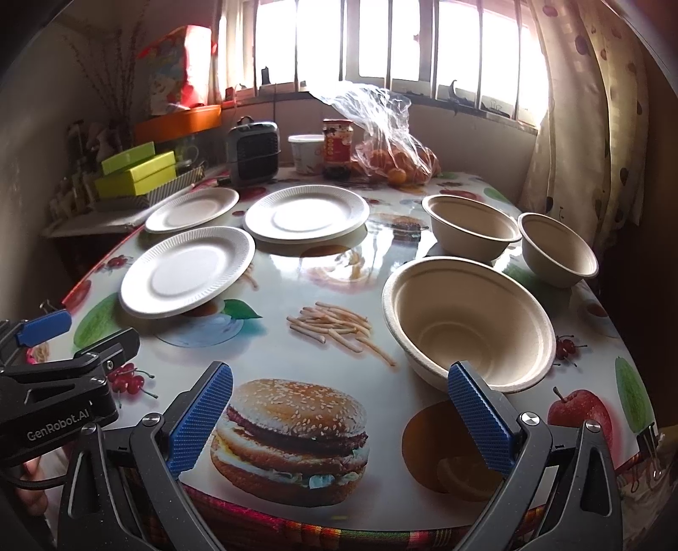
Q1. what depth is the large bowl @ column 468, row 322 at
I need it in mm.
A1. 202 mm

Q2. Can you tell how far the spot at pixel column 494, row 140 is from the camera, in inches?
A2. 23.7 in

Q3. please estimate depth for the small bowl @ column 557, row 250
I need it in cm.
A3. 27.3 cm

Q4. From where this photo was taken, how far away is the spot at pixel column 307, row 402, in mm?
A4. 156 mm

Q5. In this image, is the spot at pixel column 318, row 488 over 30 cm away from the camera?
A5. no

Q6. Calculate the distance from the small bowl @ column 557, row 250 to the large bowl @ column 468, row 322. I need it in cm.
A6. 23.1 cm

